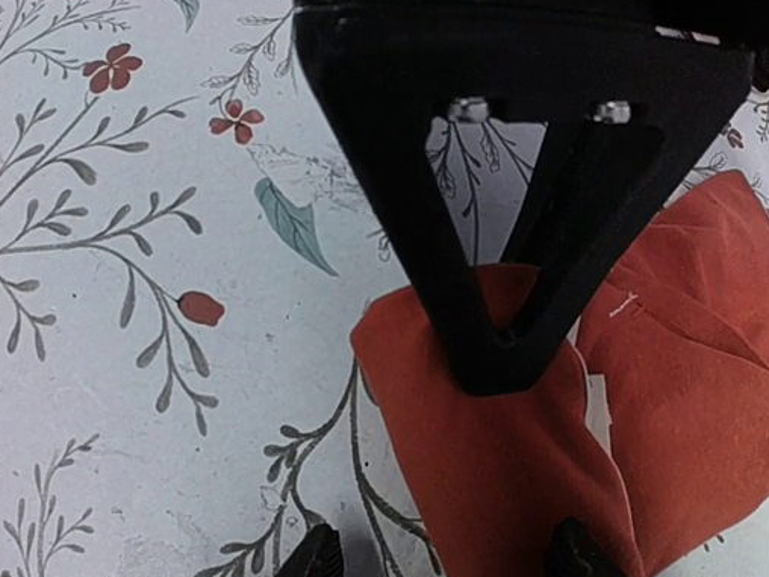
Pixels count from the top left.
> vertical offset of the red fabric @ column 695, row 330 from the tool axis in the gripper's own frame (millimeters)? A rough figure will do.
Up: 19 millimetres
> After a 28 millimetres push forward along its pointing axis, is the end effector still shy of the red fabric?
Yes
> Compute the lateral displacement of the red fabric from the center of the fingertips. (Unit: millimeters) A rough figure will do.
Right: 70 millimetres
